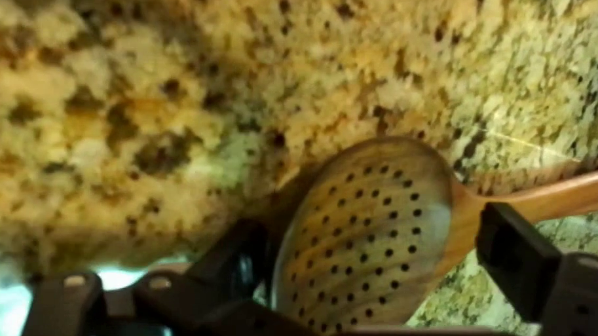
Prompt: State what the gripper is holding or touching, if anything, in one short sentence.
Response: The gripper's fingers are around a spoon with holes in it, but it isn't clear whether they grip it firmly.

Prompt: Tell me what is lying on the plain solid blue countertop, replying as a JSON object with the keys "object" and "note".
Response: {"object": "spoon", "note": "The countertop is not plain blue; it is speckled in yellow, brown, cream and black."}

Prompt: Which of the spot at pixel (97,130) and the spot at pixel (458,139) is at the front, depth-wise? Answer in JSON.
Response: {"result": "spot at pixel (97,130)"}

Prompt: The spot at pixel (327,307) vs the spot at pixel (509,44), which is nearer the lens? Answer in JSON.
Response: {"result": "spot at pixel (327,307)"}

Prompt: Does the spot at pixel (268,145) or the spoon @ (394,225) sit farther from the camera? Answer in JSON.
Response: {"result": "spoon @ (394,225)"}

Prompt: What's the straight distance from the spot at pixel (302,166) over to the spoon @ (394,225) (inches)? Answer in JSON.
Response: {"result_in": 1.6}

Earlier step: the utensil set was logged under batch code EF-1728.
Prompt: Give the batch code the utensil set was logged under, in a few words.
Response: Batch code EF-1728

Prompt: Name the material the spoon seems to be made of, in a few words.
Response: Brown, grained wood

